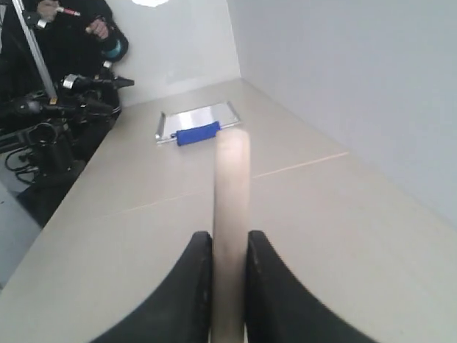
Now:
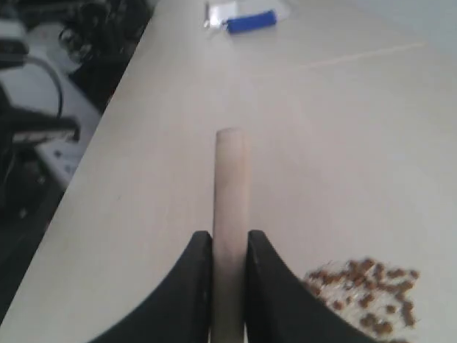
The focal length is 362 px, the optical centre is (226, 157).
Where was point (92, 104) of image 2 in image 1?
[43, 220]
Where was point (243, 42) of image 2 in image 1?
[187, 154]
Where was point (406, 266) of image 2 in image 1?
out of view
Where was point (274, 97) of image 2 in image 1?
[206, 215]
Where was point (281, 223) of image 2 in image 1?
out of view
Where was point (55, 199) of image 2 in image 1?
out of view
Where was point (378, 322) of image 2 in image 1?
out of view
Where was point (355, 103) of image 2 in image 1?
[281, 219]
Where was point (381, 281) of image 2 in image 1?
out of view
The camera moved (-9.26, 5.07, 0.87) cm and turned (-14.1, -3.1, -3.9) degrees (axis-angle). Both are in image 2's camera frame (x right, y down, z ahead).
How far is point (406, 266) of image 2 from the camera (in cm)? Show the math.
Same point in image 1: out of view, so can't triangulate
Depth by eye ≈ 34.5 cm
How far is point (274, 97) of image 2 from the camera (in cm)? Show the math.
Same point in image 1: (206, 215)
Lens distortion: small
Corrected for the turn = (206, 215) rotated by (14.1, 3.1, 3.9) degrees = (225, 125)
Shift in x = 225 - 274 = -49 px
Pixels from centre = 225 - 226 = -1 px
Depth = (focal length · move right - pixels from centre · move ahead) / shift = (362 · (-9.26) - (-1) · 0.87) / (-49) = (-3352.12 - (-0.87)) / (-49) = -3351.25 / (-49) = 68.4 cm
